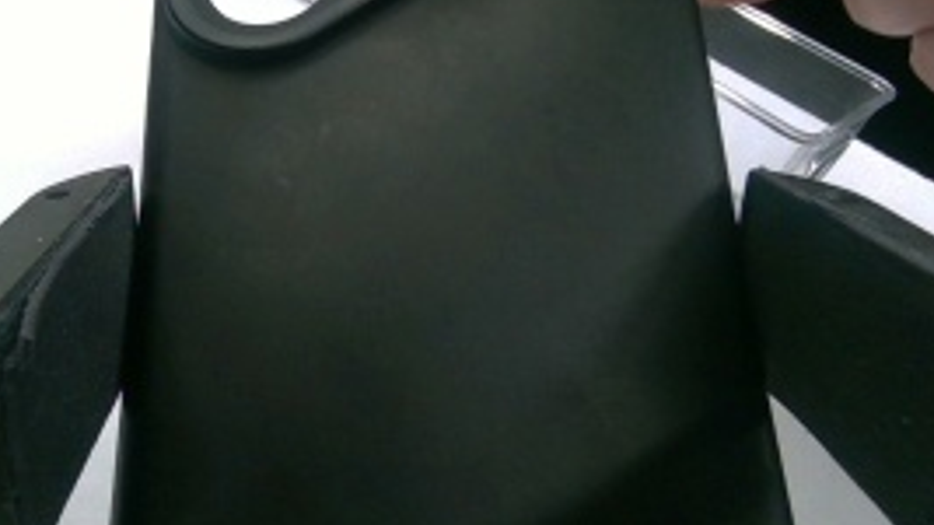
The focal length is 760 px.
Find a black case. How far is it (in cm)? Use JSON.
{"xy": [446, 435], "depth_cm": 8.7}
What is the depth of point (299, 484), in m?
0.09
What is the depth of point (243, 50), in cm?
9.9
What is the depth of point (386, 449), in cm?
8.7
